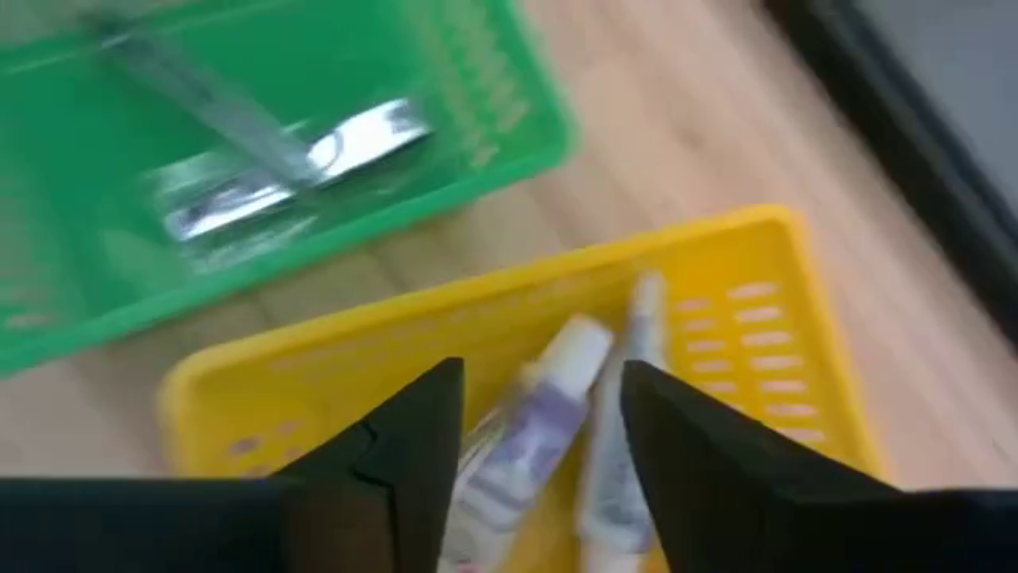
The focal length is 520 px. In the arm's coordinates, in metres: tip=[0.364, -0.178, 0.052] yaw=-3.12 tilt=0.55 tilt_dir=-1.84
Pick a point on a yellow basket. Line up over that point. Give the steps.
Yellow basket: at (476, 303)
Going straight down, the gripper lands at: (516, 375)
Error right in the picture: about -0.016 m
Error up in the picture: about 0.016 m
Picture right, in the arm's axes = (cos(yaw), sin(yaw)) = (cos(-3.12), sin(-3.12)) = (-1.000, -0.022)
Picture up, in the arm's axes = (-sin(yaw), cos(yaw)) = (0.022, -1.000)
Move = error right * picture right + error up * picture up = -0.016 * (-1.000, -0.022) + 0.016 * (0.022, -1.000) = (0.016, -0.016) m
Goal = tip + move = (0.364, -0.178) + (0.016, -0.016) = (0.380, -0.194) m
Length of the move = sqrt(0.016^2 + (-0.016)^2) = 0.023 m
Lined up before the move (within 0.02 m)? 0.023 >= 0.02, so no
